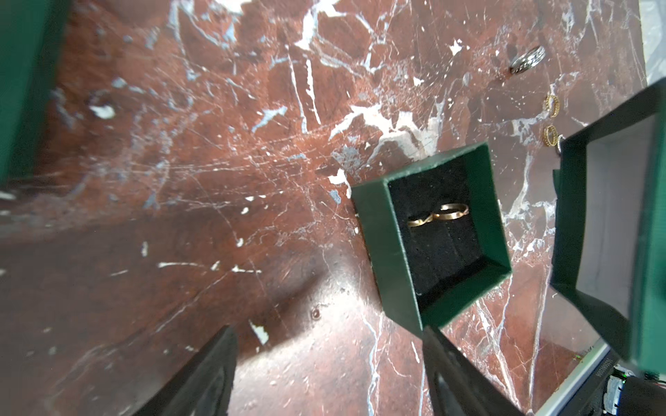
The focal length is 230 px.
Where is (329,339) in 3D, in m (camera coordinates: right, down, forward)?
(-0.001, 0.071, 0.133)

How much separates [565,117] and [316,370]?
32.9 cm

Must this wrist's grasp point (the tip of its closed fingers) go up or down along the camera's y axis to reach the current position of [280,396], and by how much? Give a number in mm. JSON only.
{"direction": "down", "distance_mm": 42}

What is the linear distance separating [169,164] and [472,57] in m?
0.223

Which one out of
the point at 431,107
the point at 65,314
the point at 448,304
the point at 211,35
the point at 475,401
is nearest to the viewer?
the point at 475,401

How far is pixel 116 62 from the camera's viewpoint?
96 millimetres

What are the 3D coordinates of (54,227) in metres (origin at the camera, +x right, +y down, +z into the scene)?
(-0.105, 0.007, 0.088)

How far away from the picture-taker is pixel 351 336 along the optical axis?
0.139 meters

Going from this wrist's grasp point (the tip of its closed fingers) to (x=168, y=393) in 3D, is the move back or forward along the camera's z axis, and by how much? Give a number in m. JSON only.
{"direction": "back", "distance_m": 0.033}

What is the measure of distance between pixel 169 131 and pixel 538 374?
34.0 cm

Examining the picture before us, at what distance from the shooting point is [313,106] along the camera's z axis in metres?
0.131

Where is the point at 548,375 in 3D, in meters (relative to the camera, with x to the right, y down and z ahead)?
(0.211, 0.154, 0.226)

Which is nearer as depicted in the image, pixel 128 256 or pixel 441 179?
pixel 128 256

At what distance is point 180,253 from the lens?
0.104 metres

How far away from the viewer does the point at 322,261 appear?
13.2 centimetres

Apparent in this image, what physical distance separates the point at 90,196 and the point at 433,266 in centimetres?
17.0

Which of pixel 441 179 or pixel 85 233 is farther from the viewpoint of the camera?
pixel 441 179

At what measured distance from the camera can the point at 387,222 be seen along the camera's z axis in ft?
0.383

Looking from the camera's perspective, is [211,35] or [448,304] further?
[448,304]

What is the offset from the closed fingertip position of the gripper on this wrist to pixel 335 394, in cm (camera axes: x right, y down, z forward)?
(0.2, 5.1, 3.9)

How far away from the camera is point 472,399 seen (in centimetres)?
6.2

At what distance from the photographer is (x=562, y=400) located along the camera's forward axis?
234mm

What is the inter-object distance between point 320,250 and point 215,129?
78mm

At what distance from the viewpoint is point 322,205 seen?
132mm

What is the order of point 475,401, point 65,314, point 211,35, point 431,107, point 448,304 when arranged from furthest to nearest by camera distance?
point 431,107 → point 448,304 → point 211,35 → point 65,314 → point 475,401

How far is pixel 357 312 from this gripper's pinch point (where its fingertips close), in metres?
0.049

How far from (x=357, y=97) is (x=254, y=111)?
0.062m
